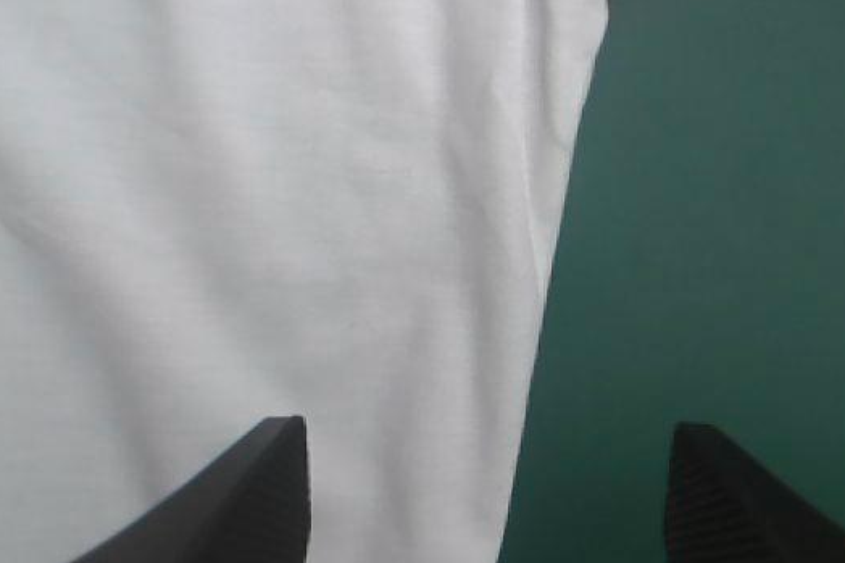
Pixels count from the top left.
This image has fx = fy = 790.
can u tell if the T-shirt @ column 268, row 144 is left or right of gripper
Left
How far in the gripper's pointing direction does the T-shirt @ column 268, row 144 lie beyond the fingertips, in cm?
8.7 cm
